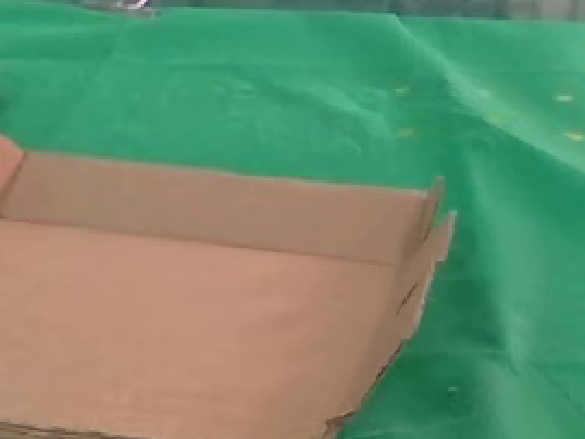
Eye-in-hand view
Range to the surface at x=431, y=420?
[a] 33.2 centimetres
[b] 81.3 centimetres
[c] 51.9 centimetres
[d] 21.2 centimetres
a
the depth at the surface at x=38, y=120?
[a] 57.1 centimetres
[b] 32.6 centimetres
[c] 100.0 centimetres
a
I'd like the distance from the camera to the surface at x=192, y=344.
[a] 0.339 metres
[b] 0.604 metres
a
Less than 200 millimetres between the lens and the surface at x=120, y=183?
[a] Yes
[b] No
b
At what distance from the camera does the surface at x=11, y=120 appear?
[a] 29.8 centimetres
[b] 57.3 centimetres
b
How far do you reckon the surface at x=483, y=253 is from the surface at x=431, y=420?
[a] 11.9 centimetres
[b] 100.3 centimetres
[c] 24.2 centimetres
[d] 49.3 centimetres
a
